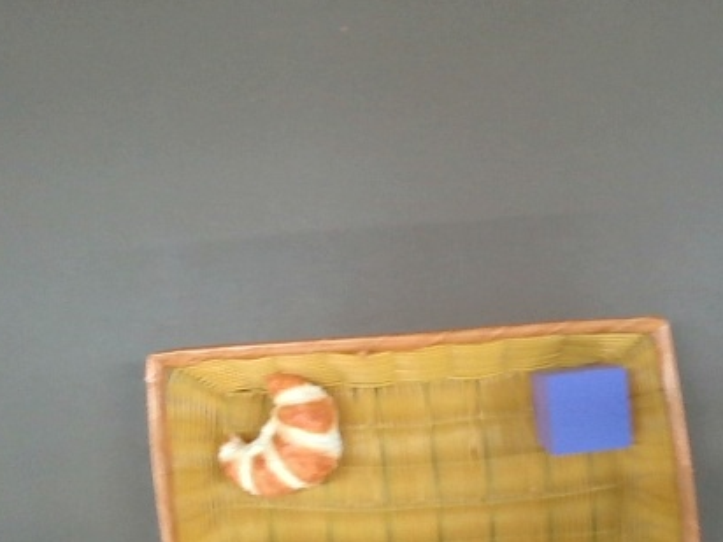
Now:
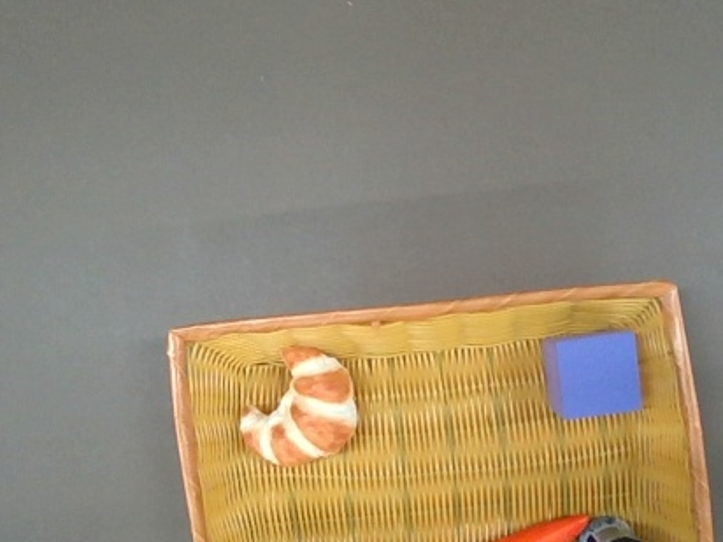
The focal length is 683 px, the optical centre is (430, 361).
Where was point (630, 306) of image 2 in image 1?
[621, 341]
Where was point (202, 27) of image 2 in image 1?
[193, 46]
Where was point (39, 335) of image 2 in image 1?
[12, 356]
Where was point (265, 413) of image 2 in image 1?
[246, 441]
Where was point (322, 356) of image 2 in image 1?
[306, 385]
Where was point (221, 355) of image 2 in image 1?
[202, 381]
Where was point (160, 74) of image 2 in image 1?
[148, 93]
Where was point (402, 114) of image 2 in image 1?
[394, 141]
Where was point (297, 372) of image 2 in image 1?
[280, 401]
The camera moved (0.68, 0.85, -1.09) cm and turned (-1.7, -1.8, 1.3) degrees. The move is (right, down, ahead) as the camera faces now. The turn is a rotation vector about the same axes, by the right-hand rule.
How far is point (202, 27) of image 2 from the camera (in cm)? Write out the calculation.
In image 1: (193, 46)
Lens distortion: small
With the camera's turn undone = (193, 46) rotated by (1.7, 1.8, -1.3) degrees = (206, 30)
Parallax in x = 206 - 202 = 4 px, too small to triangulate
Depth: about 58.0 cm
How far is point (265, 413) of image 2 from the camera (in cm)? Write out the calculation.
In image 1: (246, 441)
Lens distortion: small
With the camera's turn undone = (246, 441) rotated by (1.7, 1.8, -1.3) degrees = (271, 424)
Parallax in y = 424 - 413 = 11 px
Pixels from centre = 424 - 361 = 63 px
Depth = (focal length * move down - pixels from centre * move ahead) / parallax = (683 * 0.85 - 63 * (-1.09)) / 11 = (580.55 - (-68.67)) / 11 = 649.22 / 11 = 59.0 cm
